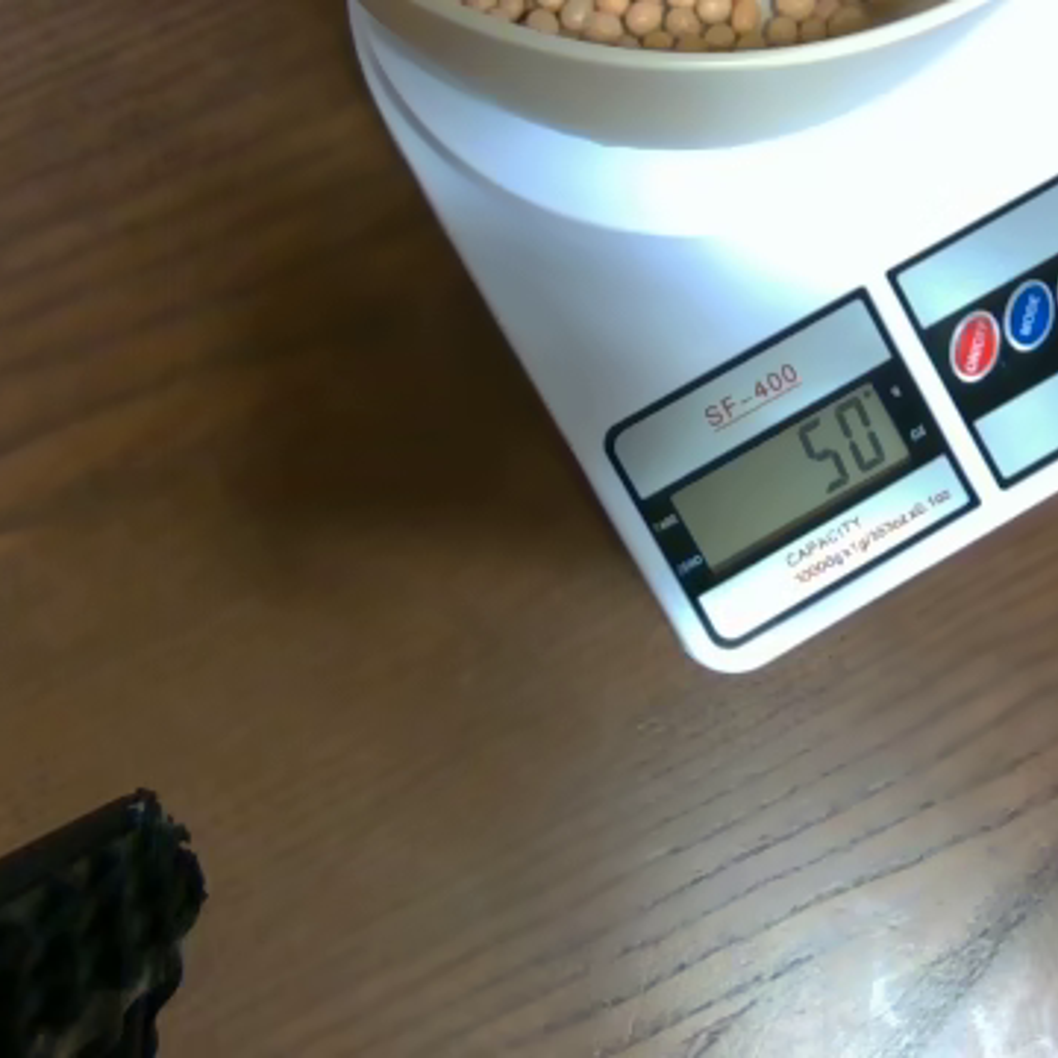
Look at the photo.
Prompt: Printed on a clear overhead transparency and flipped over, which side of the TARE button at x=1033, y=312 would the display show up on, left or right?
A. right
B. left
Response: A. right

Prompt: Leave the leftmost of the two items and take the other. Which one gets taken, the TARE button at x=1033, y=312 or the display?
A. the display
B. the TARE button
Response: B. the TARE button

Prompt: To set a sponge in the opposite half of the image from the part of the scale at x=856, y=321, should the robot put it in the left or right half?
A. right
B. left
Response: B. left

